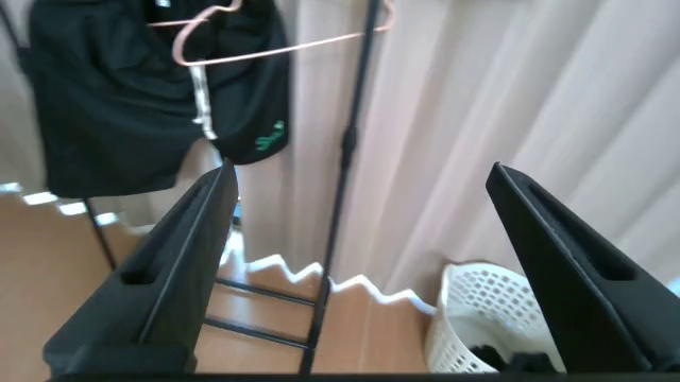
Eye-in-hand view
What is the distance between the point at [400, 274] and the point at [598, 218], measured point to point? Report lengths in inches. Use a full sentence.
A string stretched from the point at [400, 274] to the point at [598, 218] would measure 25.6 in.
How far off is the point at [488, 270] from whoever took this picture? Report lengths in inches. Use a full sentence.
The estimated depth of the point at [488, 270] from the camera is 46.0 in.
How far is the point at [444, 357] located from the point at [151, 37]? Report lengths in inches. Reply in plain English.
Straight-line distance, the point at [444, 357] to the point at [151, 37]: 43.9 in.
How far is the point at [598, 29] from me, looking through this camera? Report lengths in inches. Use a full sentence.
From the viewpoint of this photo, the point at [598, 29] is 24.7 in away.
